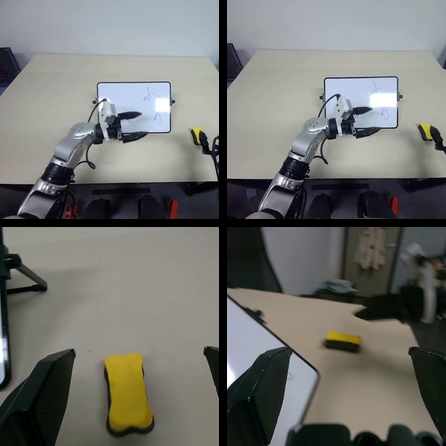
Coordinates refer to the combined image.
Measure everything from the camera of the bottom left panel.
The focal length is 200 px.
How long is the eraser at x=127, y=392 physically? Reply in plain English.
Answer: Measured along its longest side, the eraser at x=127, y=392 is about 2.8 inches.
Let's figure out how wide the eraser at x=127, y=392 is. Reply in plain English.
Answer: Measured across, the eraser at x=127, y=392 comes to 1.3 inches.
From the camera, how far is the eraser at x=127, y=392? Reply in plain English.
Answer: By my estimate, the eraser at x=127, y=392 is 6.7 inches from the camera.
